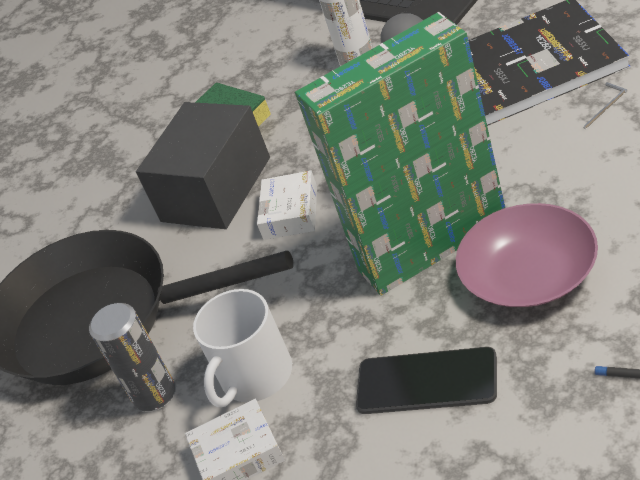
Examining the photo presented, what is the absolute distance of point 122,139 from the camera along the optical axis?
1.735 m

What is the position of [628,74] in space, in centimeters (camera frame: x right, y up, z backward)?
(40.0, 21.4, -153.4)

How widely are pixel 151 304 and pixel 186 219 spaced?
141mm

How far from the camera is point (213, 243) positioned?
151.7cm

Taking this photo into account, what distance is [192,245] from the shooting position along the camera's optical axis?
1.525 metres

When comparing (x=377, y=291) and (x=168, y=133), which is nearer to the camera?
(x=377, y=291)

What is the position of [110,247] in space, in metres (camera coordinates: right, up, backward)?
(-0.270, -0.010, -1.525)

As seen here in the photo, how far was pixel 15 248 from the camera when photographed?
63.78 inches

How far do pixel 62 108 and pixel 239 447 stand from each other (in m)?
0.801

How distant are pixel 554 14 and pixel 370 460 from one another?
737mm

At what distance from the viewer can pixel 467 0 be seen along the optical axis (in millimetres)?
1729

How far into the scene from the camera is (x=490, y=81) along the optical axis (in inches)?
61.81

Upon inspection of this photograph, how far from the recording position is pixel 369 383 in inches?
50.17

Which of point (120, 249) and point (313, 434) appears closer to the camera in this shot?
point (313, 434)

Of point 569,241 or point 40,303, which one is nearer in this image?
point 569,241

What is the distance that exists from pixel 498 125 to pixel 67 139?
2.151 ft

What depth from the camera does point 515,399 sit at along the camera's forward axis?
121.8 centimetres
